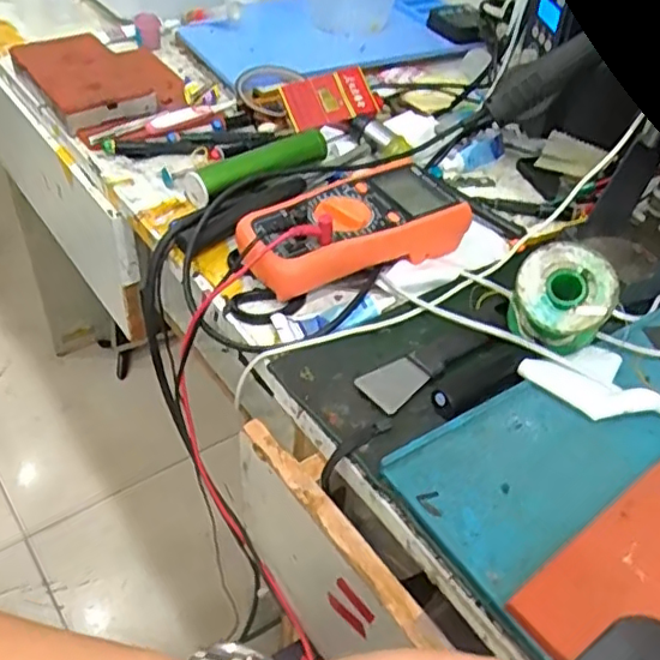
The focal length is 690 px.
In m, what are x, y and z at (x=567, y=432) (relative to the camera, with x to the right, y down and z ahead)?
(0.153, 0.066, 0.448)

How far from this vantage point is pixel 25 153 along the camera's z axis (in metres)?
1.004

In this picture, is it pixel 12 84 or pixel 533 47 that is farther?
pixel 12 84

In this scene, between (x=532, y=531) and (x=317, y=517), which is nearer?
(x=532, y=531)

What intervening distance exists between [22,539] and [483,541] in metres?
1.075

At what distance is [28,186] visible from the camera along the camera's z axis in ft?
3.500

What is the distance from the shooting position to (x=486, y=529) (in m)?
0.392

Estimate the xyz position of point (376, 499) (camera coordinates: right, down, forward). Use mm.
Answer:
(28, 103, 421)

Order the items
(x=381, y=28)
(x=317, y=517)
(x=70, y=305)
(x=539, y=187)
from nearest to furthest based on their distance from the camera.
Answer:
1. (x=317, y=517)
2. (x=539, y=187)
3. (x=381, y=28)
4. (x=70, y=305)

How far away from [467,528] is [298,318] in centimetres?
20.9

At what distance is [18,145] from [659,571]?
0.960 metres

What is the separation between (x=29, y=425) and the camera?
141.8 centimetres

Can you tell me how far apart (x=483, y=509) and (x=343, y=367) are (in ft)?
0.443

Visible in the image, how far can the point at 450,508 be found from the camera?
0.400 m

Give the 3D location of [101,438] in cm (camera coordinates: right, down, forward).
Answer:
(-46.8, 22.2, 142.1)

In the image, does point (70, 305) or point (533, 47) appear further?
point (70, 305)

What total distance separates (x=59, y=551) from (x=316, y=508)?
961mm

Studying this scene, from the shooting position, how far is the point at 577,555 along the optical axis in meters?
0.376

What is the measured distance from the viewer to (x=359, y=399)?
0.463 meters

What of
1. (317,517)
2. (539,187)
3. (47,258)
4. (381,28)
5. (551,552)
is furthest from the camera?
(47,258)

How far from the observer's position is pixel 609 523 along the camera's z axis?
1.286 ft

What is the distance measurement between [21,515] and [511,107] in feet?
3.596

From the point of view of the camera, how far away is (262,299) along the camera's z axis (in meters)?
0.531
